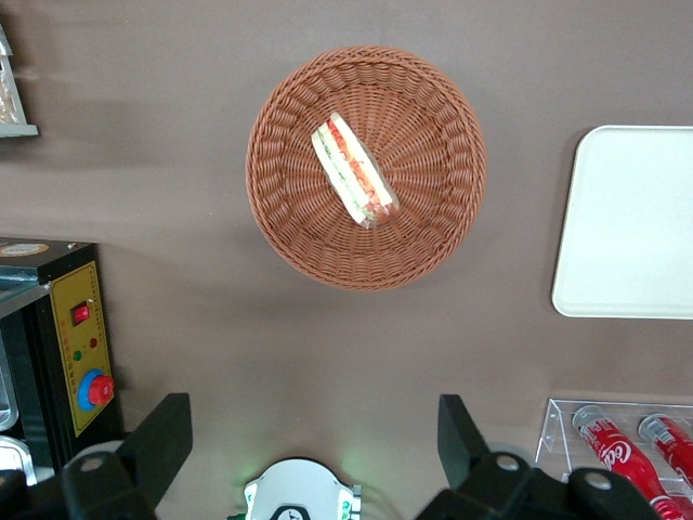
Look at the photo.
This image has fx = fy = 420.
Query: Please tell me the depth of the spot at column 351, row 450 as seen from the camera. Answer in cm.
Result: 70.7
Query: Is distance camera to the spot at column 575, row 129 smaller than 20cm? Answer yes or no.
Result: no
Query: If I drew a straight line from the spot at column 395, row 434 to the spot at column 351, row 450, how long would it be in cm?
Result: 8.1
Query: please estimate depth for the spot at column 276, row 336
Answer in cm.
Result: 64.6
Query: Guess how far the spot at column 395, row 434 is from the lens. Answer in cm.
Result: 69.5
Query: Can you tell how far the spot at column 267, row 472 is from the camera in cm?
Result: 69.3
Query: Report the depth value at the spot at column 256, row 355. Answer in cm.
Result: 65.7
